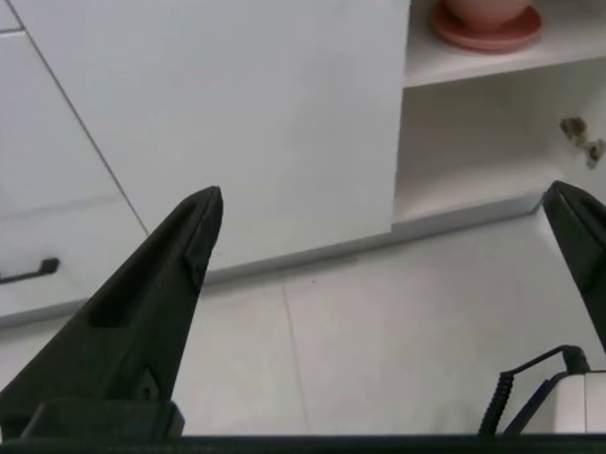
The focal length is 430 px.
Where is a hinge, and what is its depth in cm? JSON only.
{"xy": [574, 125], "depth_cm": 79.5}
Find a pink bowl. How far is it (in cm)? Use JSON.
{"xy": [490, 9], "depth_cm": 61.4}
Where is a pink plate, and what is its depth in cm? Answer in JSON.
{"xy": [519, 31], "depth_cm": 63.4}
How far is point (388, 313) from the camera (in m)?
0.80
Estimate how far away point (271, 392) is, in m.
0.71
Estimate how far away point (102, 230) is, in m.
0.60
